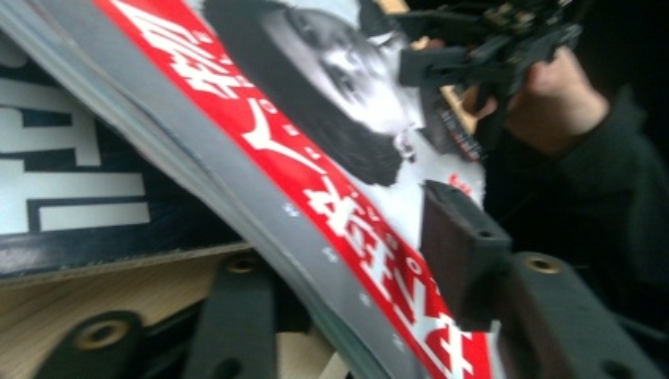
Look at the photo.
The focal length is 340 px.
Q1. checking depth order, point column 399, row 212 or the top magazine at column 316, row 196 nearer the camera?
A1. The top magazine at column 316, row 196

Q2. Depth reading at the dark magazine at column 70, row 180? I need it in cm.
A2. 8.0 cm

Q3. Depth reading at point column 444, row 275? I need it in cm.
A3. 8.6 cm

